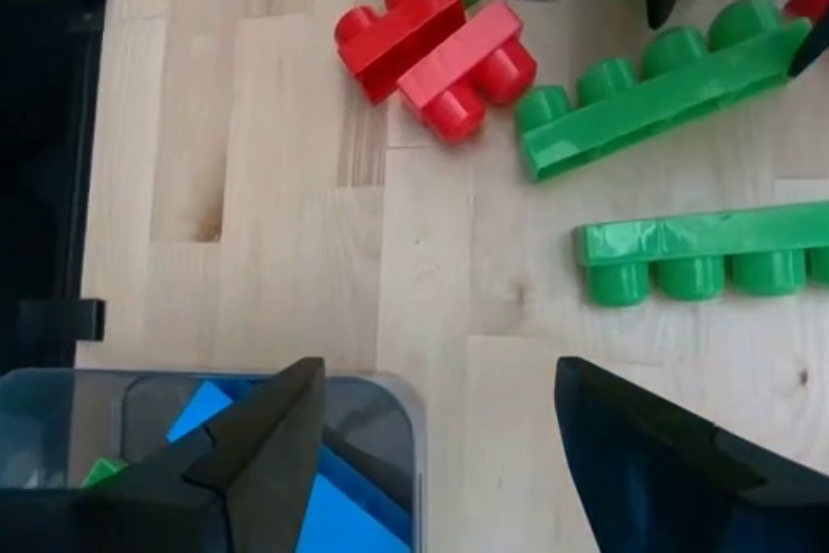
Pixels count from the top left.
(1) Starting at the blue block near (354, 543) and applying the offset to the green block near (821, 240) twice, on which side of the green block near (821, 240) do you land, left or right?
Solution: right
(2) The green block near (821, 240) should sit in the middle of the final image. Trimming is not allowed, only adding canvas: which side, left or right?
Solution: right
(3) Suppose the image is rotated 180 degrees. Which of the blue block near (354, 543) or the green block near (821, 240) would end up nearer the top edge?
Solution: the blue block
